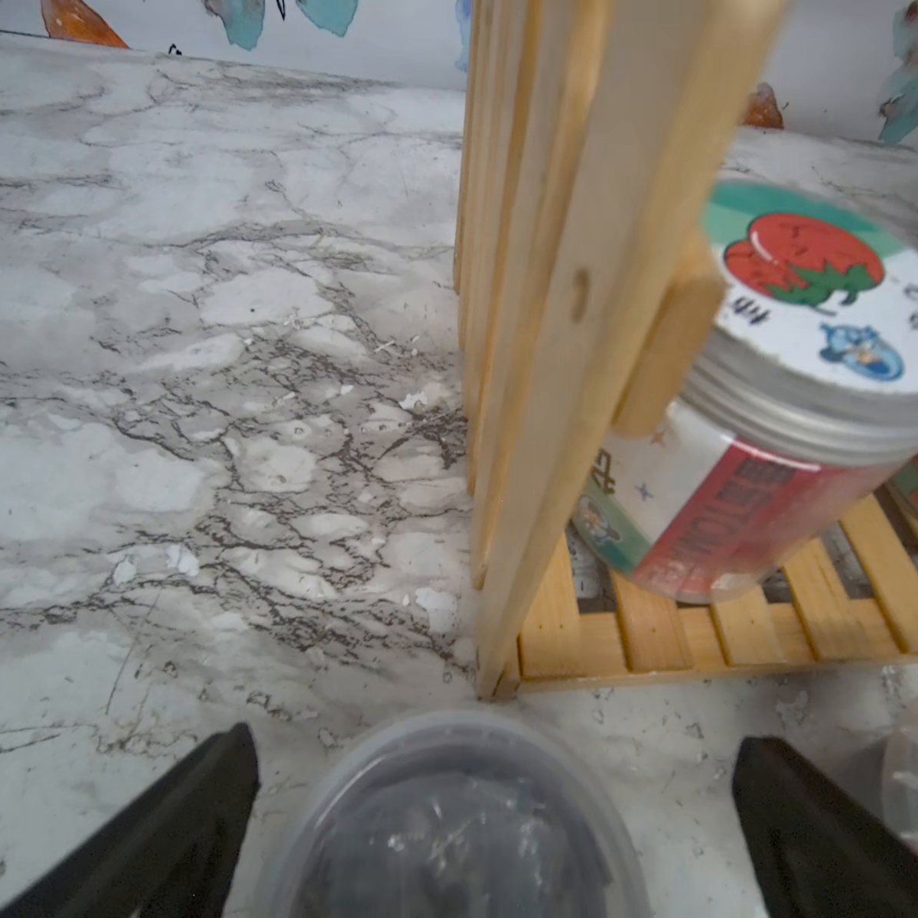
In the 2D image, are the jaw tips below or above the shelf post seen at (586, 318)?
below
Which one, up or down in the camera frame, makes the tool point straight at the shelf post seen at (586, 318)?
up
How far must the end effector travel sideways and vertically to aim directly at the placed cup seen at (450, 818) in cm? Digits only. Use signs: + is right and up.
[-0.8, -1.1]
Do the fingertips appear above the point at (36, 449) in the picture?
no
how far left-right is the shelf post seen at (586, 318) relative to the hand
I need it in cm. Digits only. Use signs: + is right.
+1.0
